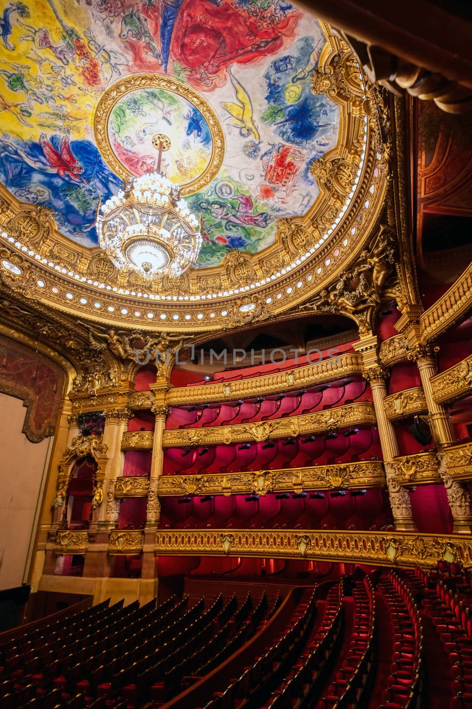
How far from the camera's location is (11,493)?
11781mm

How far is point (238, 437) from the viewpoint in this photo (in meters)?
12.4

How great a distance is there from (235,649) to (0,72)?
13320 millimetres

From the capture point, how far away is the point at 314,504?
11.6m

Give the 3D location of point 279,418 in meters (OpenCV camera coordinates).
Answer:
(1.41, 2.08, 12.03)

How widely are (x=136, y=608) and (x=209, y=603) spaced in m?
1.84

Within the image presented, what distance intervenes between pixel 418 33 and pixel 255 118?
10.6 metres

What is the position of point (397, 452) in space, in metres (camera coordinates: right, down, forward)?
(4.06, 2.46, 9.30)

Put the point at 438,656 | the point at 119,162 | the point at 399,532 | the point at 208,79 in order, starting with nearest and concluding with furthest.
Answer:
the point at 438,656 < the point at 399,532 < the point at 208,79 < the point at 119,162

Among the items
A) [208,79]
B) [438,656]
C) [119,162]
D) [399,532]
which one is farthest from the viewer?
[119,162]

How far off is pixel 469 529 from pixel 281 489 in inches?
196

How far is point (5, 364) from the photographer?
489 inches

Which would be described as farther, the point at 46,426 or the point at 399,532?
the point at 46,426

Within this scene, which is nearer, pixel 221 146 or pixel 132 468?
pixel 221 146

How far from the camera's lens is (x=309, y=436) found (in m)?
11.7

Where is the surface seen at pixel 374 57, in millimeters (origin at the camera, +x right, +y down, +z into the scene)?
(618, -1326, 1655)

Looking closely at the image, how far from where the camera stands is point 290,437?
11688mm

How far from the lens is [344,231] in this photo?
35.3ft

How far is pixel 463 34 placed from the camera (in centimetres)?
138

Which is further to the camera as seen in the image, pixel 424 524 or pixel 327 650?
pixel 424 524

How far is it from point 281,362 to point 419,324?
6.16 meters

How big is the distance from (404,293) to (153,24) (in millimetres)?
8978

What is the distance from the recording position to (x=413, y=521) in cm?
841
